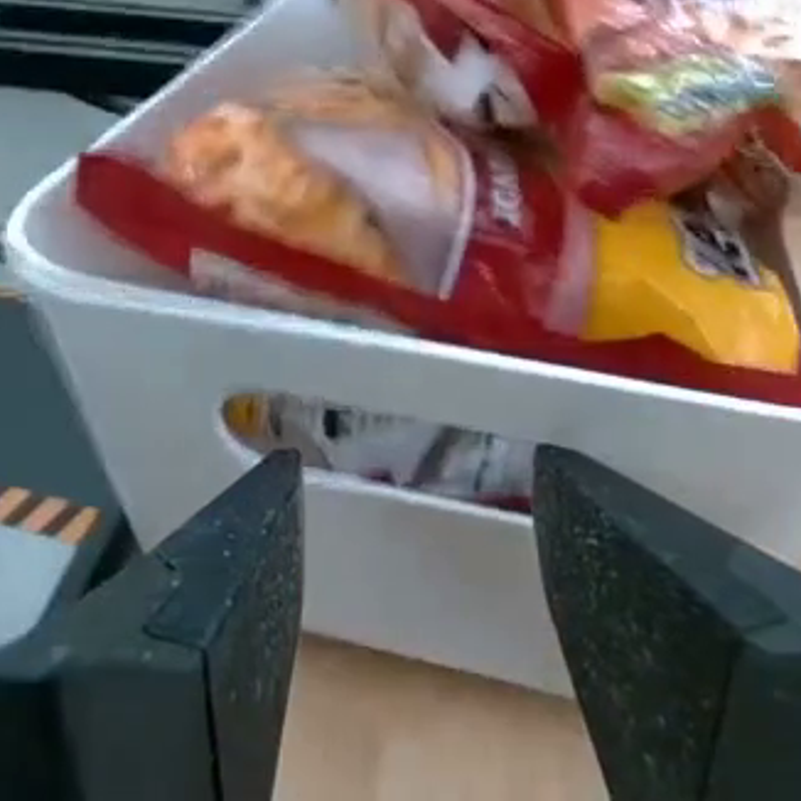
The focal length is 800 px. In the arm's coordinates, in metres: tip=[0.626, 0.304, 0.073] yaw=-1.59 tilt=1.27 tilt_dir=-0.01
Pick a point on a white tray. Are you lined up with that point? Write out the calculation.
White tray: pixel (541, 396)
Where the gripper would land if lowered vertically: (394, 735)
Error right in the image ~ 0.016 m
Error up in the image ~ 0.006 m
Image right, in the arm's axes = (cos(yaw), sin(yaw)) = (cos(-1.59), sin(-1.59)) = (-0.019, -1.000)
Image up, in the arm's axes = (-sin(yaw), cos(yaw)) = (1.000, -0.019)
Move = error right * image right + error up * image up = 0.016 * (-0.019, -1.000) + 0.006 * (1.000, -0.019) = (0.006, -0.016) m
Goal = tip + move = (0.626, 0.304) + (0.006, -0.016) = (0.632, 0.288) m
Distance to move = sqrt(0.006**2 + (-0.016)**2) = 0.017 m
Lined up (within 0.02 m)? 0.017 < 0.02, so yes
